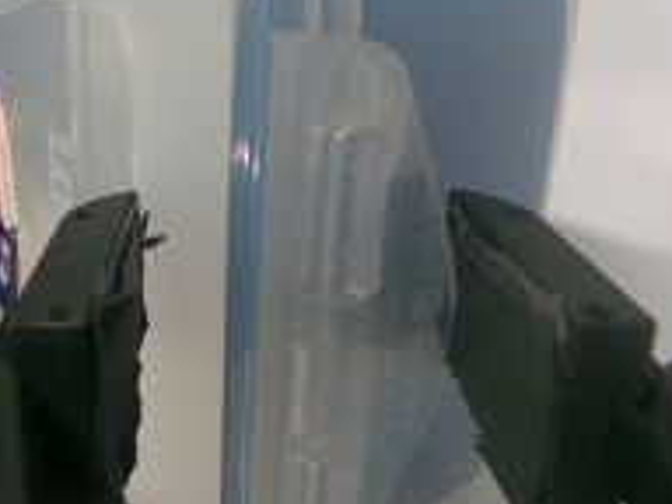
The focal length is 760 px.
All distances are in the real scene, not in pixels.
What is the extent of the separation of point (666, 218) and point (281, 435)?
0.121 meters

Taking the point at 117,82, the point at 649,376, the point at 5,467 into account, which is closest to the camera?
the point at 5,467

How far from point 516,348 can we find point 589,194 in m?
0.116

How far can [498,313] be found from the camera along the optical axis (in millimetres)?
86

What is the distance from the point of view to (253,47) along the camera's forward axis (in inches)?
2.99

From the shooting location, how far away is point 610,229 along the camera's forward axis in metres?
0.182

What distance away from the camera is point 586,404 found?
2.94 inches

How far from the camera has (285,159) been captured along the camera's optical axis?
79mm

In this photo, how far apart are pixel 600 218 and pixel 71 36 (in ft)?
0.408

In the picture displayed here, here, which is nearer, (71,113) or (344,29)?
(344,29)

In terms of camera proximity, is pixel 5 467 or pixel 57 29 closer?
pixel 5 467

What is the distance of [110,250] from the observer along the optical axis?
0.079m

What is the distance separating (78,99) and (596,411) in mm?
97

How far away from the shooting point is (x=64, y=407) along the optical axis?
67 millimetres

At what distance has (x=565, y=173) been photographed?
0.194m

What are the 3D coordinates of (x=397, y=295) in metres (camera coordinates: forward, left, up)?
(0.093, -0.007, -0.005)

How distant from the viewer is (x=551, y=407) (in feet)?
0.247

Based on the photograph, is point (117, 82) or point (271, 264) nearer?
point (271, 264)

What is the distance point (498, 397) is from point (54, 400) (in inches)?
1.84

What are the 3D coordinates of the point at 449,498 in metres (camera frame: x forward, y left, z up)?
(0.165, -0.023, -0.051)

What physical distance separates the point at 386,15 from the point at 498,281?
1.35 inches

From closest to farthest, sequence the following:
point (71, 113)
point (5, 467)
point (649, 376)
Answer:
point (5, 467), point (649, 376), point (71, 113)

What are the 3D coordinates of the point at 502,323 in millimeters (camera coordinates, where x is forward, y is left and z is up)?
(85, -17, -8)
